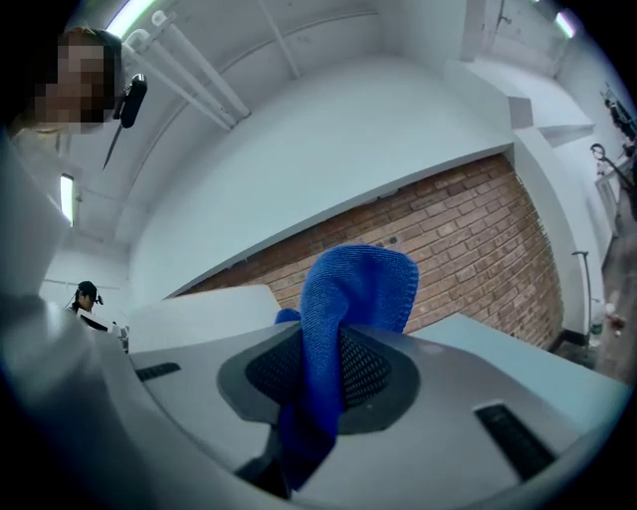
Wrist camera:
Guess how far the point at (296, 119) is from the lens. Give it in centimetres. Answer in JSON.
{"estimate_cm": 88.0}

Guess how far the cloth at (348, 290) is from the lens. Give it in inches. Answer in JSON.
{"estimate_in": 4.0}

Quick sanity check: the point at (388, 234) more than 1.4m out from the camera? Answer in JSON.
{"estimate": false}

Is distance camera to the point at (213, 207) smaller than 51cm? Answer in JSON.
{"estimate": false}

